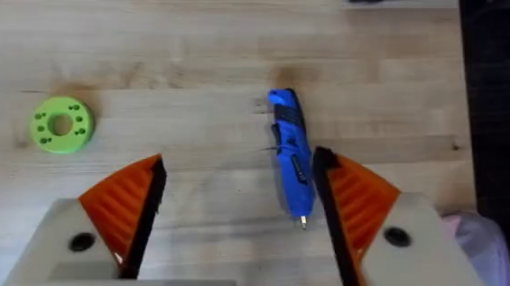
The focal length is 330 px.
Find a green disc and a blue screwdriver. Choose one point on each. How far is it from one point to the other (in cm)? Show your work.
Green disc: at (60, 107), depth ≈ 51.8 cm
Blue screwdriver: at (290, 130), depth ≈ 53.1 cm
Gap in the image plane ≈ 36.3 cm
Depth gap = 53.1 − 51.8 = 1.3 cm
Distance = √(gap in the image plane² + depth gap²) = √(36.3² + 1.3²) = 36.3 cm
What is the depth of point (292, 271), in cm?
53.6
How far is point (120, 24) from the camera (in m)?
0.574
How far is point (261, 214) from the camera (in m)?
0.545
